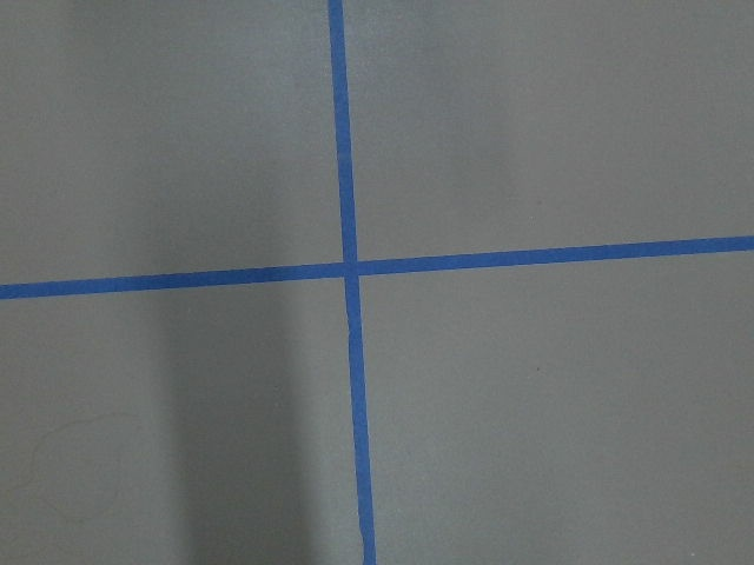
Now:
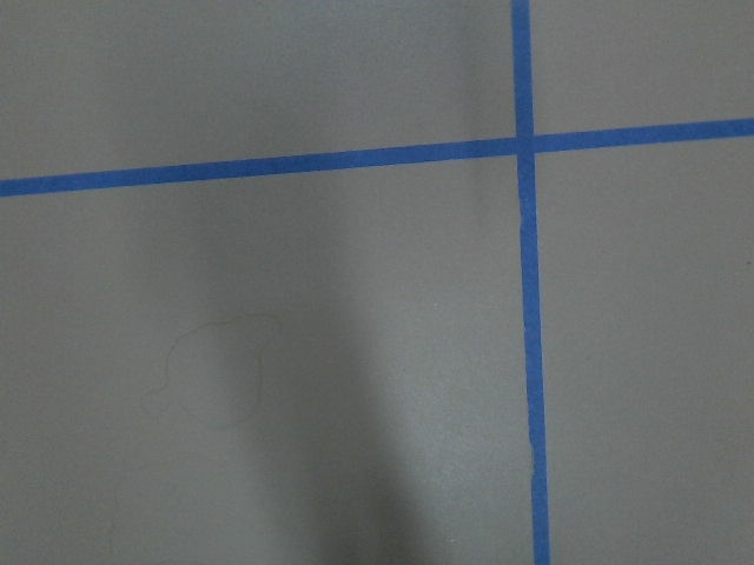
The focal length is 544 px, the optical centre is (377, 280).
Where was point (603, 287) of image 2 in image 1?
[420, 390]
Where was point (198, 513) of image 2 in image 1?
out of view
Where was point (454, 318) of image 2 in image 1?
[292, 417]
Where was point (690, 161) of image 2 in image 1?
[486, 286]
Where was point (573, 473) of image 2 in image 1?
[399, 559]
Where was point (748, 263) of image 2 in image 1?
[538, 370]
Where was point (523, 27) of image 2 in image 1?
[347, 174]
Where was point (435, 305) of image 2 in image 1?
[275, 406]
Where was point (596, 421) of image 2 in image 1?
[418, 510]
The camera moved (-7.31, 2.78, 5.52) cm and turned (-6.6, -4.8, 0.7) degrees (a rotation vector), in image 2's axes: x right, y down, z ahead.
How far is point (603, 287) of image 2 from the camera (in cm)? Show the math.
In image 1: (420, 390)
Lens distortion: small
Without the rotation = (420, 390) rotated by (6.6, 4.8, -0.7) degrees = (466, 326)
Disparity in x = 466 - 603 = -137 px
Pixels from centre = 466 - 377 = 89 px
Depth = (focal length · move right - pixels from centre · move ahead) / disparity = (544 · (-7.31) - 89 · 5.52) / (-137) = (-3976.64 - 491.28) / (-137) = -4467.92 / (-137) = 32.6 cm
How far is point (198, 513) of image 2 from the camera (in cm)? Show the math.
In image 1: out of view, so can't triangulate
Depth ≈ 36.0 cm
